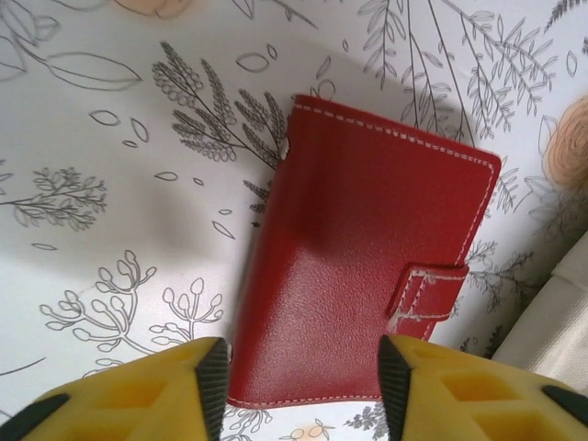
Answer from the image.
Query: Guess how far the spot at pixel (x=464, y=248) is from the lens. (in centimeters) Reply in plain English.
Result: The depth of the spot at pixel (x=464, y=248) is 12.6 cm.
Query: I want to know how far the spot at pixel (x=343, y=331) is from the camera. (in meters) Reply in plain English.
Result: The camera is separated from the spot at pixel (x=343, y=331) by 0.121 m.
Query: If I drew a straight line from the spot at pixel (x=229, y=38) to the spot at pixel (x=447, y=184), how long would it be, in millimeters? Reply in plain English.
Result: The Euclidean distance from the spot at pixel (x=229, y=38) to the spot at pixel (x=447, y=184) measures 78 mm.
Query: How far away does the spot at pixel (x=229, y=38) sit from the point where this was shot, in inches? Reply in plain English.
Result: In camera coordinates, the spot at pixel (x=229, y=38) has a depth of 3.8 in.
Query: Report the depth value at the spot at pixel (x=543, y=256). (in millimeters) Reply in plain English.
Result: From where the picture was taken, the spot at pixel (x=543, y=256) is about 170 mm away.
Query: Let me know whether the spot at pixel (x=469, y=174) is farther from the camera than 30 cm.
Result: Nope.
